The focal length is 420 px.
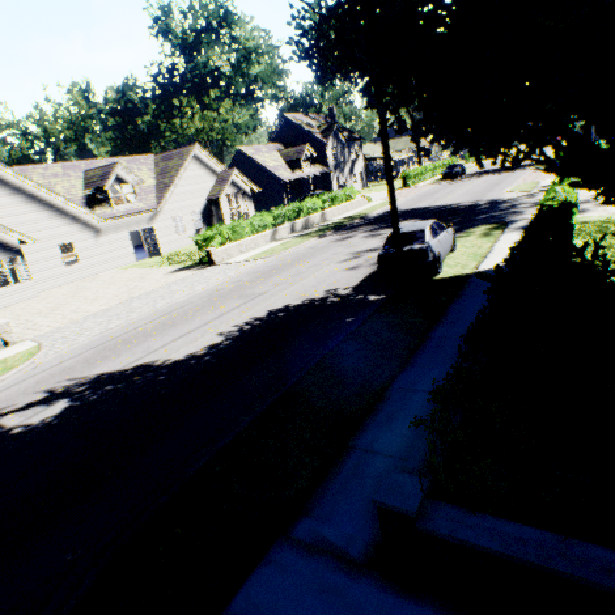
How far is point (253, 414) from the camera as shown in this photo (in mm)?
7866

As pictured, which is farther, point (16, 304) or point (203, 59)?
point (203, 59)

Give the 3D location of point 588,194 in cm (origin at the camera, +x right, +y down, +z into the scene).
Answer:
(1604, -648, 2333)

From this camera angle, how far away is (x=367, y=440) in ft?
21.5

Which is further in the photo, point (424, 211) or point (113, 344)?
point (424, 211)

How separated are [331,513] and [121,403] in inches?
240

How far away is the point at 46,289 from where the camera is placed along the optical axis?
25.7 m

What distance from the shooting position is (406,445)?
247 inches

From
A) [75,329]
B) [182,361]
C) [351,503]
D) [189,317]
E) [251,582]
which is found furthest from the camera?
[75,329]

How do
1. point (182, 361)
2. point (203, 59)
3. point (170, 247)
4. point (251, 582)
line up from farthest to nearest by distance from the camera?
point (203, 59)
point (170, 247)
point (182, 361)
point (251, 582)

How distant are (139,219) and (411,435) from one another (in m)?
29.1

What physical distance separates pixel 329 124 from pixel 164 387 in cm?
5026

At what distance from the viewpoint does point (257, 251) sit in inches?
970

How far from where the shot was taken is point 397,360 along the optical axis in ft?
28.7

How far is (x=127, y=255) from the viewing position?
29.9m

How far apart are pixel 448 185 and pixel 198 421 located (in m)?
41.2

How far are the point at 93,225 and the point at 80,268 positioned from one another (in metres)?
3.02

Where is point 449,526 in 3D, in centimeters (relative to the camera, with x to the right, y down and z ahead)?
(133, 204, 402)

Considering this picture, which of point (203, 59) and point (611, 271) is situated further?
point (203, 59)

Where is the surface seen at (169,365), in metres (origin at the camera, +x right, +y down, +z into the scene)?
(-3.57, 1.49, 11.03)

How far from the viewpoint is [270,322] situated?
41.8 ft

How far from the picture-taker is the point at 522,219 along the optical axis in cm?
1998

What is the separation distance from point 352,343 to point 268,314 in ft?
13.9
